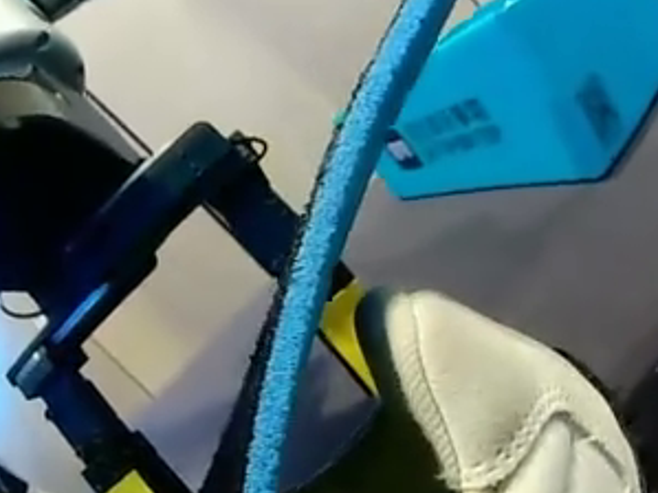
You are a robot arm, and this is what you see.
> Compared with the spot at (555, 289), is the black insole at (340, 203) farther from the camera? Yes or no?
No
> Find the distance between the spot at (478, 108) and the camera. No need to be exact. Write numbers in words.
Three hundred seventy-one millimetres
> Measured from the camera, is the spot at (20, 463) farther than the spot at (56, 337)? Yes or no?
Yes
> What distance is the spot at (210, 42) from the camera at? No need to be exact. Write numbers in words.
One thousand six hundred thirty-eight millimetres
